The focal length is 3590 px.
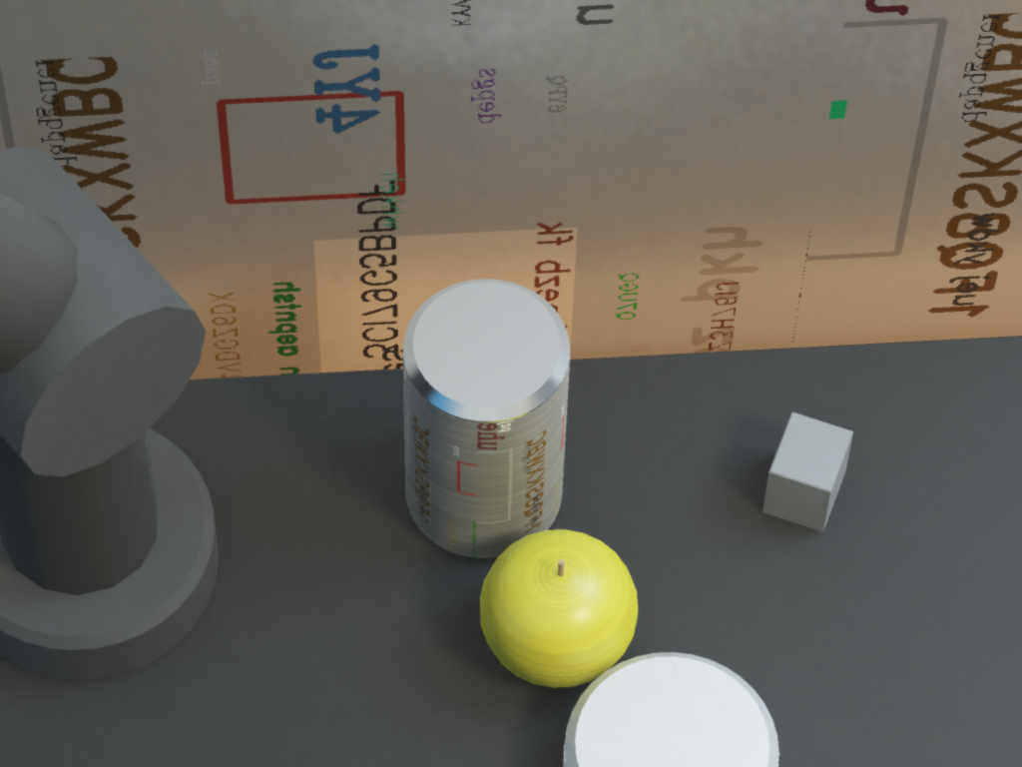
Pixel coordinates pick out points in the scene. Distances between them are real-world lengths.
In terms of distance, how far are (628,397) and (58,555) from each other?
0.875 feet

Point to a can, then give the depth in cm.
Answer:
(484, 415), 140.1 cm

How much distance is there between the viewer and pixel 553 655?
1.43 m

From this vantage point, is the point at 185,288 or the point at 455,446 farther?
the point at 185,288

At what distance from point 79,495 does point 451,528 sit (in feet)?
0.56

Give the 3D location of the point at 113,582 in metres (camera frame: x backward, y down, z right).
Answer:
(-1.452, 0.080, -0.161)

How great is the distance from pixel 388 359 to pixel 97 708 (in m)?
0.24

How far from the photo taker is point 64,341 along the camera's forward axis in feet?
4.19

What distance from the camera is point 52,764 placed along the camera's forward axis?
1.45 metres

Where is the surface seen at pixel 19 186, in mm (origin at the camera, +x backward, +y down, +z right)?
(-1311, -72, -179)

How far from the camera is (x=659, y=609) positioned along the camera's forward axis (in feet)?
4.90

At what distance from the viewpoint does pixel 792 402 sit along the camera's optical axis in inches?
60.85

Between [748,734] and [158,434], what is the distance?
0.909 ft

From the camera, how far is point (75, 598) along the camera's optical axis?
145.2cm

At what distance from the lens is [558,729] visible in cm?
146.4

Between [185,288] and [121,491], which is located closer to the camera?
[121,491]

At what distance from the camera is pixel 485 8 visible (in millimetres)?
1407

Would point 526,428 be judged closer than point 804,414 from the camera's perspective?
Yes
